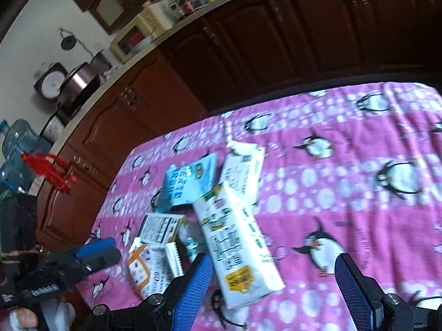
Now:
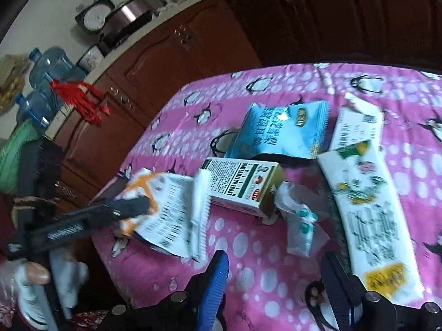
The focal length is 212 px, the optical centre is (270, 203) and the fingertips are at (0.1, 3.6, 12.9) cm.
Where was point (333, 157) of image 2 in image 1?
[200, 201]
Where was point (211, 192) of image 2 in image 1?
[147, 240]
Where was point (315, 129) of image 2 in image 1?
[208, 178]
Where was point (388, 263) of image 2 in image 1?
[238, 266]
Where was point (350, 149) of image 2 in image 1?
[210, 193]
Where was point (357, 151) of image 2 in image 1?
[214, 193]
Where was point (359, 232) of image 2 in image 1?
[217, 249]
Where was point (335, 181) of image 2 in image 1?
[201, 218]
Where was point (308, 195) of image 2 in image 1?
[195, 230]
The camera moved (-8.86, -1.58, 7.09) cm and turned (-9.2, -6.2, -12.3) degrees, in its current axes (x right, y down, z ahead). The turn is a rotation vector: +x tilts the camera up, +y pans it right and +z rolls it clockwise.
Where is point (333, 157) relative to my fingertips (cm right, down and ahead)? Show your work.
Same point in image 1: (200, 201)
Lens distortion: small
Without the rotation = (200, 201) rotated by (9.2, 6.2, 12.3) degrees = (229, 155)
Disparity in x = 229 − 333 = -104 px
Pixels from centre = 229 − 270 = -41 px
Depth = (focal length × move right − pixels from centre × move ahead) ÷ disparity = (212 × (-8.86) − (-41) × 7.09) ÷ (-104) = (-1878.32 − (-290.69)) ÷ (-104) = -1587.63 ÷ (-104) = 15.3 cm
Right of the camera ≈ 4.8 cm
Down from the camera ≈ -3.5 cm
From the fingertips = (right, down, depth) − fingertips = (4.8, -3.5, 15.3) − (0.1, 3.6, 12.9) = (4.7, -7.1, 2.4) cm
If I closed now, would that point be between the fingertips? no
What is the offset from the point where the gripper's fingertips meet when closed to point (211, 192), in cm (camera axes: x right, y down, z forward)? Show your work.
Same point in image 1: (147, 240)
Lens distortion: too large to triangulate
Estimated depth ≈ 21.9 cm
Right of the camera ≈ -6.3 cm
Down from the camera ≈ -1.2 cm
From the fingertips = (right, down, depth) − fingertips = (-6.3, -1.2, 21.9) − (0.1, 3.6, 12.9) = (-6.4, -4.8, 9.0) cm
If I closed now, would that point be between the fingertips? no
